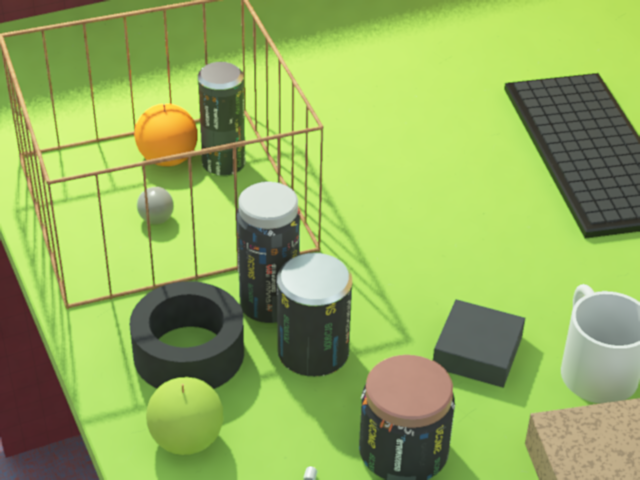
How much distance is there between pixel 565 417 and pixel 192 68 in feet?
2.485

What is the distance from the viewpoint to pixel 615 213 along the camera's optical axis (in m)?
1.516

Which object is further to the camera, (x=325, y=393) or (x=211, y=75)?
(x=211, y=75)

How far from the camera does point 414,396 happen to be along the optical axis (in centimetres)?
119.5

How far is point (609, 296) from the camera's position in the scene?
1325 millimetres

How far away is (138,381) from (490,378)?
0.355 meters

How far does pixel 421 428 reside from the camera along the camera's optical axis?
1188 millimetres

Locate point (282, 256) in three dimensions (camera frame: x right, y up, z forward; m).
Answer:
(-0.038, -0.017, 1.330)

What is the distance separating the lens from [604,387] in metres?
1.304

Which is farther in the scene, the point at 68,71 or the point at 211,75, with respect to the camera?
the point at 68,71

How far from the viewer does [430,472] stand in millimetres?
1231

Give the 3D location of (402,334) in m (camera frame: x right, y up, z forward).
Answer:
(0.087, -0.099, 1.387)

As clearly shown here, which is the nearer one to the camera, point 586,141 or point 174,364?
point 174,364

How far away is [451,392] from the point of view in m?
1.201

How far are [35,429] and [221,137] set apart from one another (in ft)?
3.343

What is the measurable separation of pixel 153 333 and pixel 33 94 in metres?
0.487

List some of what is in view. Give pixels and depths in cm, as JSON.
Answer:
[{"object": "mug", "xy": [598, 361], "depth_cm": 128.4}, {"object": "keyboard", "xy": [584, 149], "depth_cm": 160.8}]

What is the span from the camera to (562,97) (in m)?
1.687
